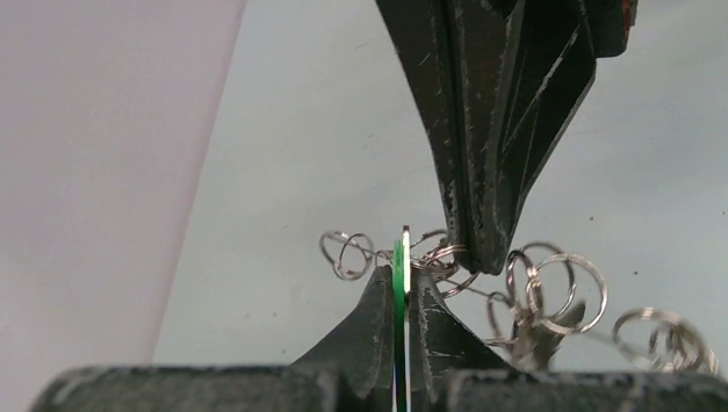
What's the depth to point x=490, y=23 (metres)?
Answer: approximately 0.118 m
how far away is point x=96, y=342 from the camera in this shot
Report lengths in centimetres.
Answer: approximately 66.6 cm
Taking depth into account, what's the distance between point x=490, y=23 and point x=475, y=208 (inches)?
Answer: approximately 2.0 in
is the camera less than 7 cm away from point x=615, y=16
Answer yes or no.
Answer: no
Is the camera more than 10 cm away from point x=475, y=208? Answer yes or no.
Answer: yes
